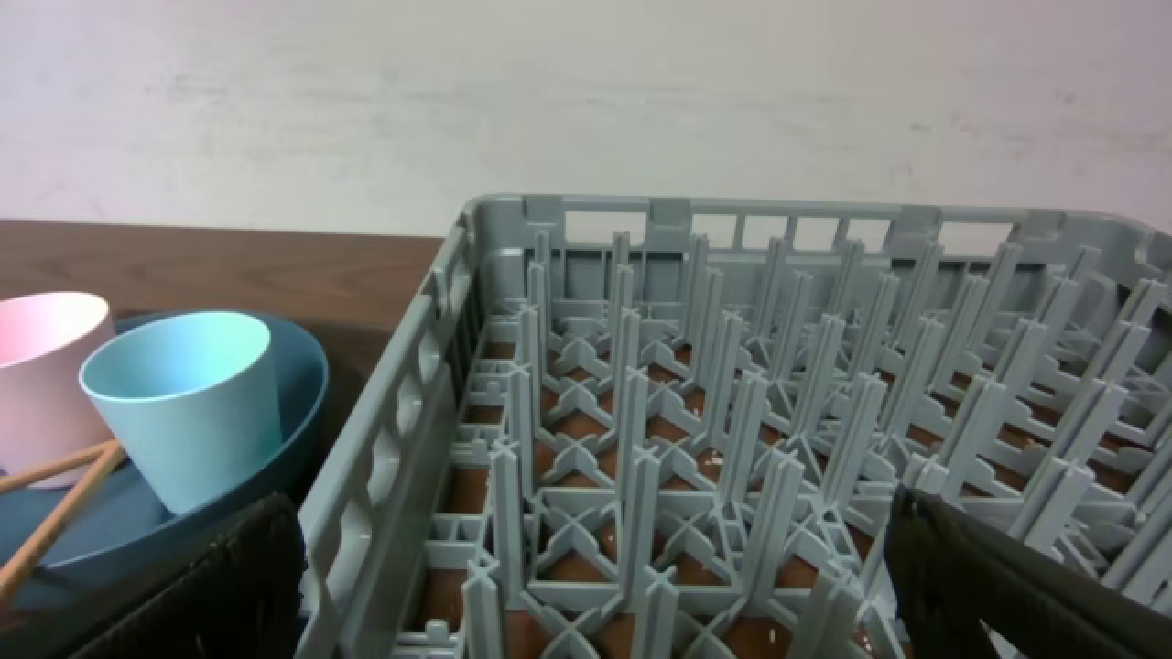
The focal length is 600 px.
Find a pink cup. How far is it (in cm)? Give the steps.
Pixel: (55, 323)
Edge pixels: (57, 293), (57, 458)
Apparent size = 458 - 293 = 165 px
True size ~ 8.6 cm
Depth = focal length * true size / apparent size = 600 * 8.6 / 165 = 31.3 cm
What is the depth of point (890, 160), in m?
0.54
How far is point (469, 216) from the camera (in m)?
0.40
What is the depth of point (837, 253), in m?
0.42
